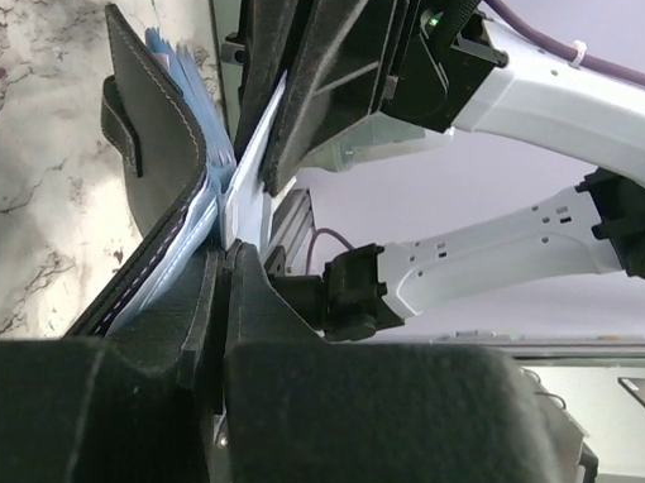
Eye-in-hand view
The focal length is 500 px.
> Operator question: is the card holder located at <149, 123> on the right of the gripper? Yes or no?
no
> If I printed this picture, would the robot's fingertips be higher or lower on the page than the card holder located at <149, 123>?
The robot's fingertips are lower in the picture.
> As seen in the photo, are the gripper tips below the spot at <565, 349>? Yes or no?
No.
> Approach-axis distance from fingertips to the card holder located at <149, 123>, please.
About 39 mm along the axis.
